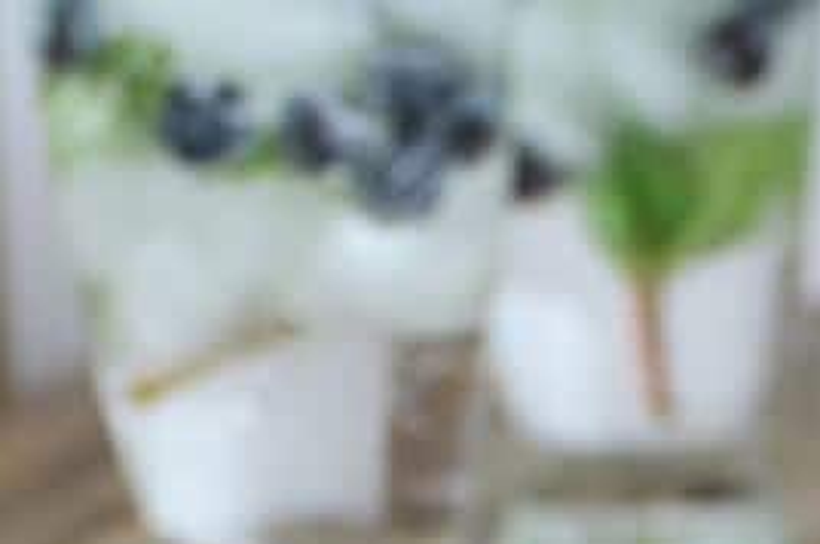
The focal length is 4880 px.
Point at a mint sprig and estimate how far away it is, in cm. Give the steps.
Position in the image: (693, 187)
Endpoints: (592, 221), (809, 145)
Size in pixels = √((809 - 592)² + (221 - 145)²) = 230 px
Real size ≈ 3.4 cm
Depth = focal length · real size / size in pixels = 4880 · 3.4 / 230 = 72.1 cm
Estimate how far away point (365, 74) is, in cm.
61.9
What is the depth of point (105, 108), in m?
0.617
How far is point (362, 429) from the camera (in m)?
0.640
